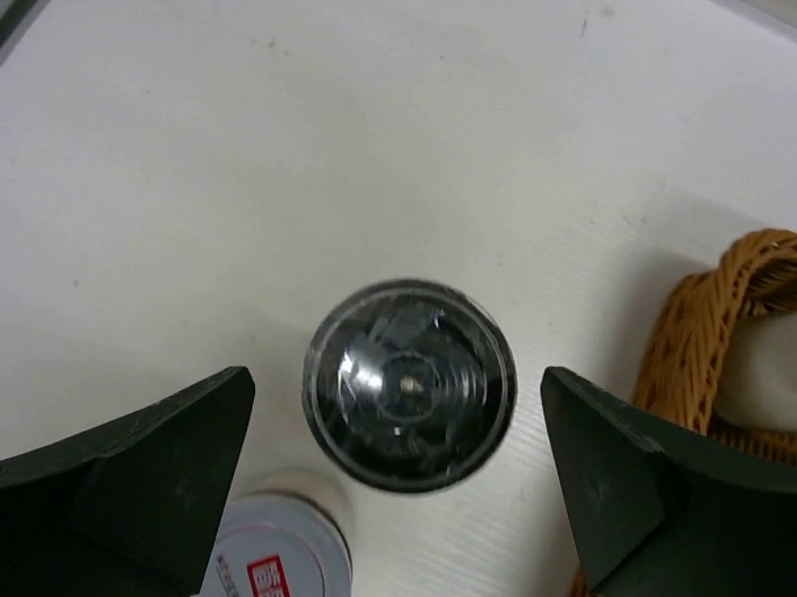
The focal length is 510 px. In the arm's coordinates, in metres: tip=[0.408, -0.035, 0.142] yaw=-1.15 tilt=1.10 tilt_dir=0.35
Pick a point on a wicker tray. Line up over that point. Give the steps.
Wicker tray: at (776, 270)
Spot straight below the gripper: (394, 379)
Gap right in the image ≈ 0.203 m
Gap up in the image ≈ 0.067 m
Image right, in the arm's axes = (cos(yaw), sin(yaw)) = (cos(-1.15), sin(-1.15)) = (0.408, -0.913)
Image up, in the arm's axes = (-sin(yaw), cos(yaw)) = (0.913, 0.408)
Move = gap right × image right + gap up × image up = 0.203 × (0.408, -0.913) + 0.067 × (0.913, 0.408) = (0.144, -0.158) m
Target = tip + move = (0.408, -0.035) + (0.144, -0.158) = (0.552, -0.193) m
Distance to move = √(0.144² + (-0.158)²) = 0.214 m
Lined up already (within 0.02 m)? 0.214 ≥ 0.02, so no
